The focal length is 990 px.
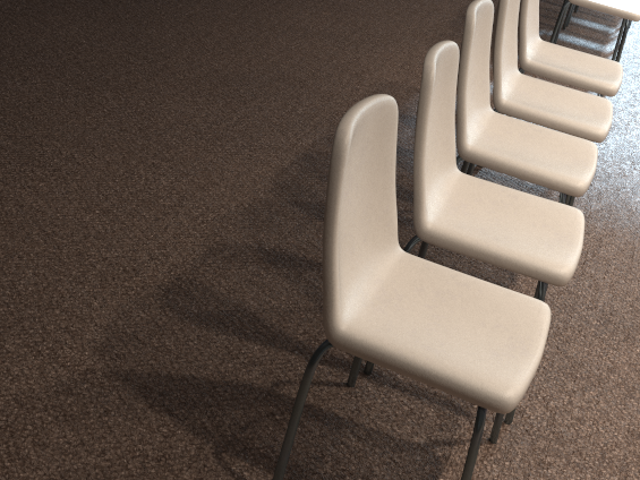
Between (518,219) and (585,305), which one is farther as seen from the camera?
(585,305)

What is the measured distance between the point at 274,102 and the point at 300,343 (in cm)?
182

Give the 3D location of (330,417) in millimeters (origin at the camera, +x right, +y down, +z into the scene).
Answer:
(31, 455, 2674)

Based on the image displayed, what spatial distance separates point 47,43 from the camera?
4.61 m

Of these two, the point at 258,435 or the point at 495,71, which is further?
the point at 495,71

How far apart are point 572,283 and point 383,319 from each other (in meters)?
1.47

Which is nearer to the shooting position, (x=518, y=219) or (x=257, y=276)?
(x=518, y=219)

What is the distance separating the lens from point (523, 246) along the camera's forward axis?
268 cm

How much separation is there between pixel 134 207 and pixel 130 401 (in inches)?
39.2

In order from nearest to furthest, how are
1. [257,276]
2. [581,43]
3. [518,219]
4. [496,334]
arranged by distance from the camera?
1. [496,334]
2. [518,219]
3. [257,276]
4. [581,43]

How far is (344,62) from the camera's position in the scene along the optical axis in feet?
16.9

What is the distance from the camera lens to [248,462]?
8.15ft

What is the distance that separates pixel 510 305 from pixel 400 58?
127 inches

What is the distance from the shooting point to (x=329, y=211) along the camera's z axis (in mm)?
2083

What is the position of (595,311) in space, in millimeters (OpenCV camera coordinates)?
(940, 247, 3381)

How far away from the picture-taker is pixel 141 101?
423 cm

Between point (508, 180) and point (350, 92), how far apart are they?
1.00 meters

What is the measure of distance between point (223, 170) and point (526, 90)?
1.23 meters

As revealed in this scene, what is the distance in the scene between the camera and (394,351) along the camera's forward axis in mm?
2143

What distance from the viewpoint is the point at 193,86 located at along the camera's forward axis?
14.7 feet

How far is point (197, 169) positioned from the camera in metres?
3.78

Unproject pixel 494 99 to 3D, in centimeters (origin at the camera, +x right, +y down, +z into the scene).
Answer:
(65, -53, 366)

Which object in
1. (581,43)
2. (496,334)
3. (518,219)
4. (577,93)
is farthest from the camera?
(581,43)
